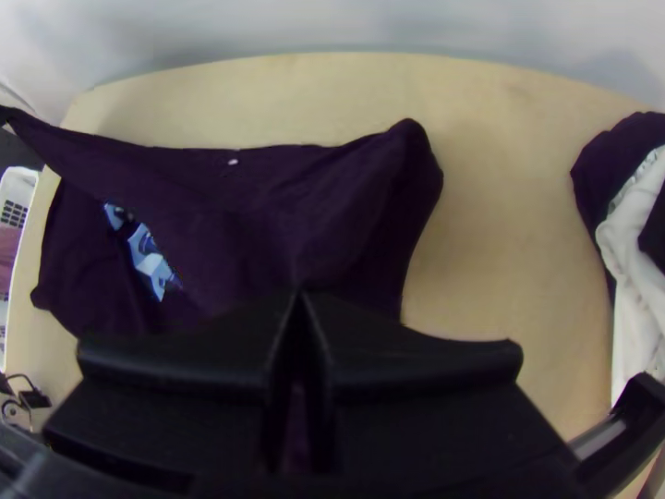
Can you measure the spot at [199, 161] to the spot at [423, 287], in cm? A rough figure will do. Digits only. 29
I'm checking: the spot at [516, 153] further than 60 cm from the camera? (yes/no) No.
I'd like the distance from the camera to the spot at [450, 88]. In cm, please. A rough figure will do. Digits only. 31
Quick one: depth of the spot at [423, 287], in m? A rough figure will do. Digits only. 0.28
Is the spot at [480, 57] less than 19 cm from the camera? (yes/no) No.
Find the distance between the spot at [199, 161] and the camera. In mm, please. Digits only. 354
